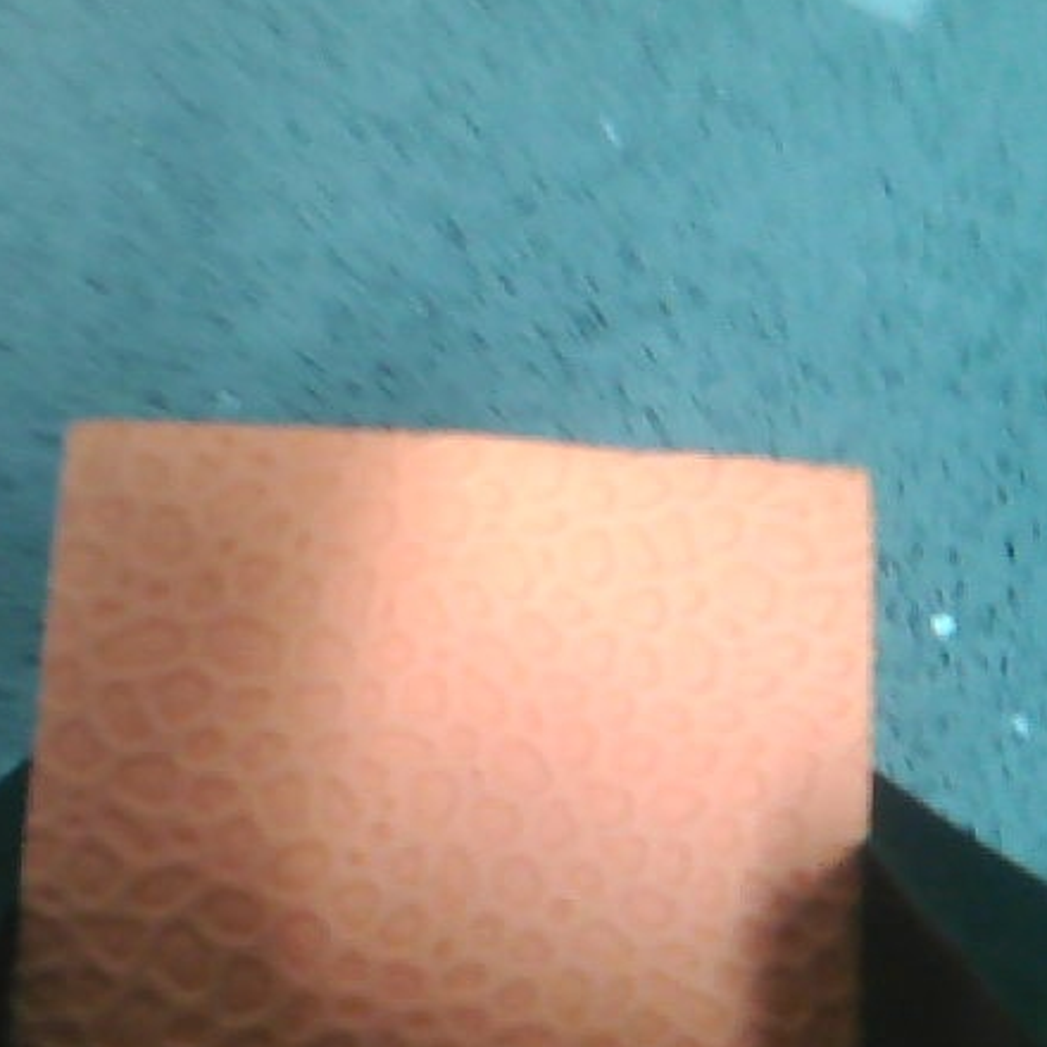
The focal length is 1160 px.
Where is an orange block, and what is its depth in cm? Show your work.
Position in the image: (453, 753)
Edges: (35, 775), (870, 801)
Apparent size = √((870 - 35)² + (801 - 775)²) = 835 px
Physical size ≈ 6.1 cm
Depth = focal length × physical size / apparent size = 1160 × 6.1 / 835 = 8.5 cm
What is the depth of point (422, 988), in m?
0.082
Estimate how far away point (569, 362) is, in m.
0.209
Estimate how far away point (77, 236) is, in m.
0.205
